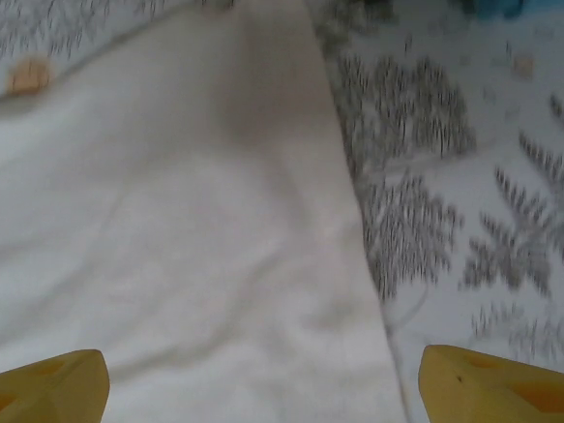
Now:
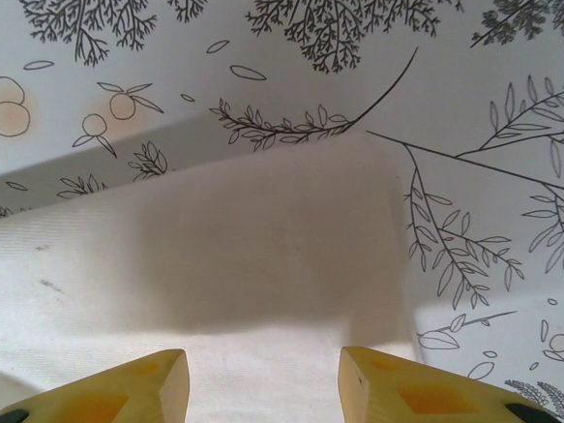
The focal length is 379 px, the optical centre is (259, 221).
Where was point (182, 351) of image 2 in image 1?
on the gripper
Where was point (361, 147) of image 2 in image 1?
[399, 341]
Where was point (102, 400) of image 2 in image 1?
on the gripper
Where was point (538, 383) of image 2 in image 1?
out of view
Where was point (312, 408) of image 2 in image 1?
out of view
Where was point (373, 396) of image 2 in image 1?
on the gripper
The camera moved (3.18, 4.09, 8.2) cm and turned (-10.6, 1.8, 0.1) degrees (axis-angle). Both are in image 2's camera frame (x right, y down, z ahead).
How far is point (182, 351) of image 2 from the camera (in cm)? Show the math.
In image 1: it moves with the camera, so can't triangulate
Depth by eye ≈ 8.8 cm
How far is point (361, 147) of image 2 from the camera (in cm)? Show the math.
In image 1: (399, 341)
Lens distortion: small
Without the rotation = (399, 341) rotated by (10.6, -1.8, -0.1) degrees = (381, 266)
Parallax in y = 266 − 147 = 119 px
Pixels from centre = 266 − 221 = 45 px
Depth = (focal length × move down − pixels from centre × move ahead) / parallax = (379 × 4.09 − 45 × 8.2) / 119 = (1550.11 − 369) / 119 = 1181.11 / 119 = 9.9 cm
